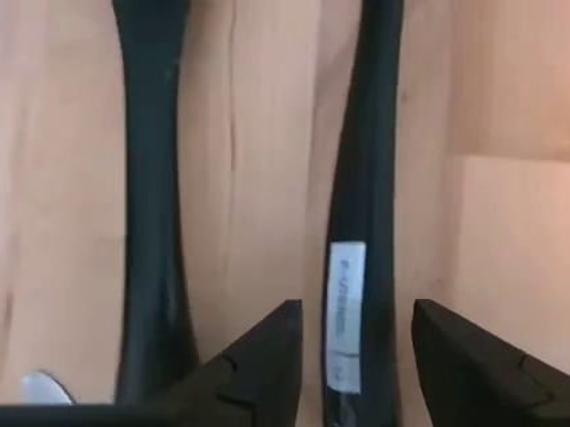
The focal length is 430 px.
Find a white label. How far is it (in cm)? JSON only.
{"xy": [346, 275], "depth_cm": 11.1}
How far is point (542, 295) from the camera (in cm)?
14.0
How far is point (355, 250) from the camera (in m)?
0.112
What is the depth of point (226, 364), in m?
0.068
